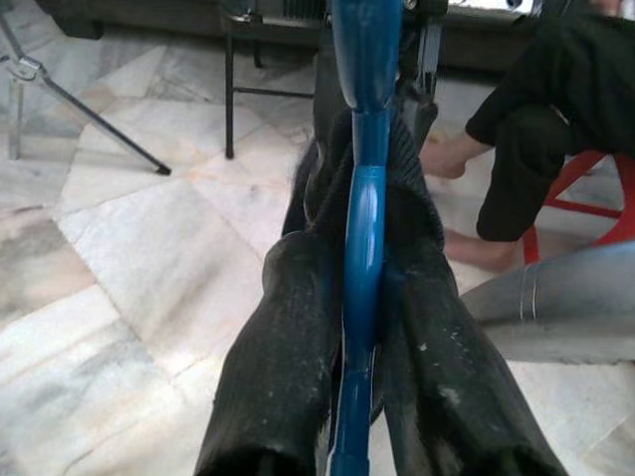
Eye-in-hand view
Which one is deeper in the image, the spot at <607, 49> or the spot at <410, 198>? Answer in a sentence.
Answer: Of the spot at <410, 198> and the spot at <607, 49>, the camera is farther from the spot at <607, 49>.
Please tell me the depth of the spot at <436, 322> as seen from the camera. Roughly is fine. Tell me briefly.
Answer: The spot at <436, 322> is at a depth of 6 cm.
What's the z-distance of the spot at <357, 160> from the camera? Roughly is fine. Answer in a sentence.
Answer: From the viewpoint of this photo, the spot at <357, 160> is 9 cm away.
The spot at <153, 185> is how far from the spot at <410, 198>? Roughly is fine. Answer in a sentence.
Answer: The straight-line distance between the spot at <410, 198> and the spot at <153, 185> is 105 cm.
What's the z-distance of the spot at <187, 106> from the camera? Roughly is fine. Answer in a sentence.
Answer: The estimated depth of the spot at <187, 106> from the camera is 119 cm.
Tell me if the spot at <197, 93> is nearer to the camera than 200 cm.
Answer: Yep.
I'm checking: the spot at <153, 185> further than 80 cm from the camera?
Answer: Yep.
